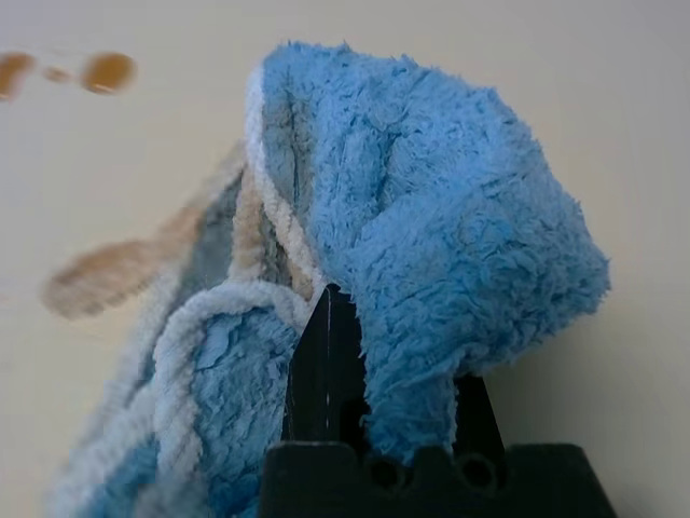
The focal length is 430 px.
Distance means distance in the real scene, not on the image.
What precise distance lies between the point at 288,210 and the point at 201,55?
103 mm

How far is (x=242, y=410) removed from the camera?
106mm

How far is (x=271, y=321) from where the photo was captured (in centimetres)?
11.3

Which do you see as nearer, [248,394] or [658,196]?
[248,394]

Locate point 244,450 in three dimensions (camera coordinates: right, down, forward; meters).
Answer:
(-0.023, 0.046, 0.101)

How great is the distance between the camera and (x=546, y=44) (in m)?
0.17

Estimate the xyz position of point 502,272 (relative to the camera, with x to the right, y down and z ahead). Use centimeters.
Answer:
(3.0, 0.2, 7.7)

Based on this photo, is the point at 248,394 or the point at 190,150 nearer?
the point at 248,394

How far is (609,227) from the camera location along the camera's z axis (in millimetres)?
146

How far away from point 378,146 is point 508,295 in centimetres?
4.9

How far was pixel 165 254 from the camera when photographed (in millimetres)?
147

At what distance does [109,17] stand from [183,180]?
9.5 centimetres

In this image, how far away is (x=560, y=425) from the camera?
0.13 meters

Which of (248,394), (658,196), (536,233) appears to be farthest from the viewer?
(658,196)

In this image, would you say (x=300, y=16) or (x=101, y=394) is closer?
(x=101, y=394)

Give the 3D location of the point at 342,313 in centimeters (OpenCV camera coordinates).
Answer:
(0.1, 1.2, 9.1)

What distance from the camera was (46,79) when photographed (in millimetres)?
176

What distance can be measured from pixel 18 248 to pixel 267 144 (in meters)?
0.10

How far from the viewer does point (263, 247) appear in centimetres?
12.2

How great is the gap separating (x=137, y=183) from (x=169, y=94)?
0.04m

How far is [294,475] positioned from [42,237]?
5.60 inches

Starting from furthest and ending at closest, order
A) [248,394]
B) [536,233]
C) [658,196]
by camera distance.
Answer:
[658,196] > [248,394] > [536,233]

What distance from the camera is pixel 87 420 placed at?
0.13 metres
